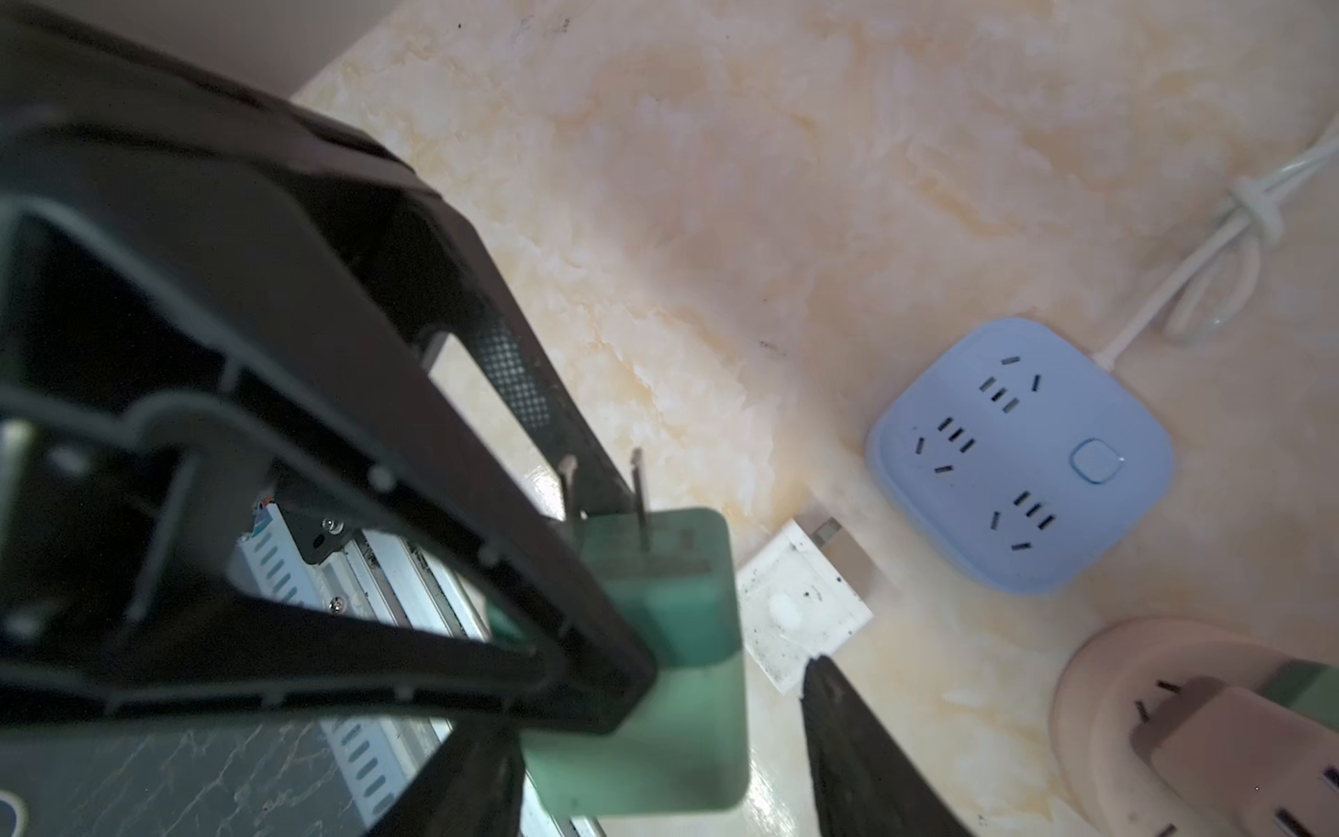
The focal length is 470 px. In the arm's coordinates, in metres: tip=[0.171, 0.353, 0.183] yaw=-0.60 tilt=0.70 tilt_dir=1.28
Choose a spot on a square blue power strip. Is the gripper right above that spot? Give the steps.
Square blue power strip: pixel (1015, 451)
Where the gripper would land: (660, 688)
Offset right in the image ≈ 0.127 m
Offset up in the image ≈ 0.058 m
Image right, in the arm's axes = (cos(yaw), sin(yaw)) = (cos(-0.60), sin(-0.60)) = (0.825, -0.565)
Image up, in the arm's axes = (-sin(yaw), cos(yaw)) = (0.565, 0.825)
Move = offset right × image right + offset up × image up = 0.127 × (0.825, -0.565) + 0.058 × (0.565, 0.825) = (0.138, -0.024) m
Target = tip + move = (0.171, 0.353) + (0.138, -0.024) = (0.309, 0.329) m
Distance to move = √(0.138² + (-0.024)²) = 0.140 m
Lined up (within 0.02 m)? 0.140 ≥ 0.02, so no
